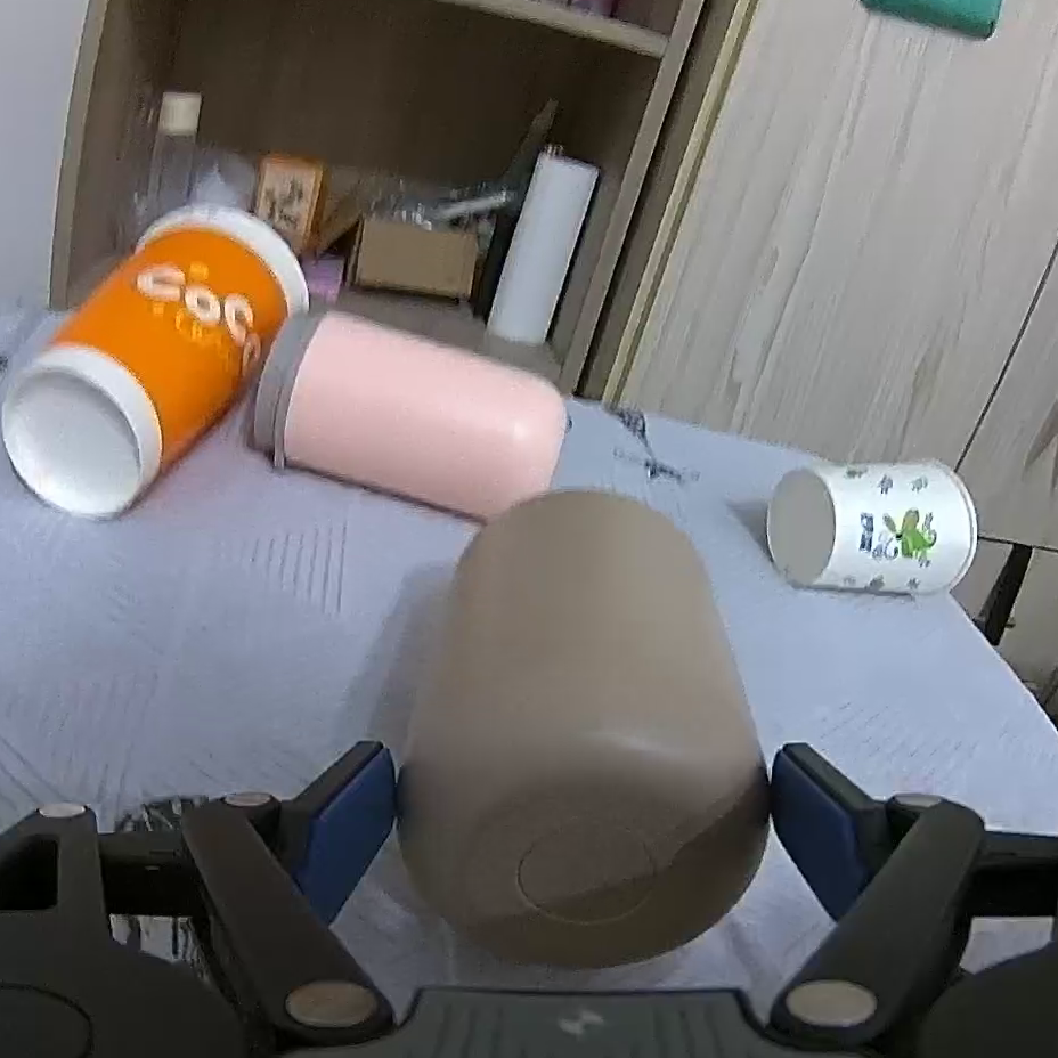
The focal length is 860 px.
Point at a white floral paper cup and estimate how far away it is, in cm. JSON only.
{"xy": [879, 529], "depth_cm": 36.8}
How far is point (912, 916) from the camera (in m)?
0.07
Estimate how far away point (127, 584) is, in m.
0.25
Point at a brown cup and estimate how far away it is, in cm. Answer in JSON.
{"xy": [583, 723], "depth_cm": 12.7}
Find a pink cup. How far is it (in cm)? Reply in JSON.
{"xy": [417, 426], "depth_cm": 32.1}
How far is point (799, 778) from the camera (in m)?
0.13
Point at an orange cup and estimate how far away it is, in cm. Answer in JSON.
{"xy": [155, 369], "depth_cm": 26.5}
